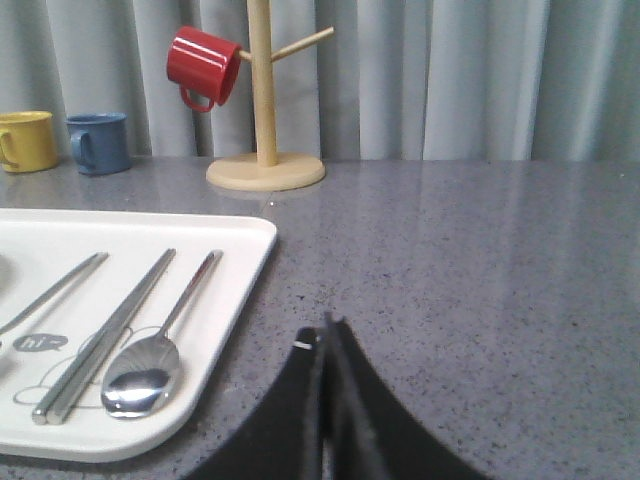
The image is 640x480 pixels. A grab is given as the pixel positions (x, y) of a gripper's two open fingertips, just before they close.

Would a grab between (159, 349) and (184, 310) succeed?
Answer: No

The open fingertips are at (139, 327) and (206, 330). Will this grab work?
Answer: Yes

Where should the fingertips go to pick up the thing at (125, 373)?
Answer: [[159, 316], [201, 316]]

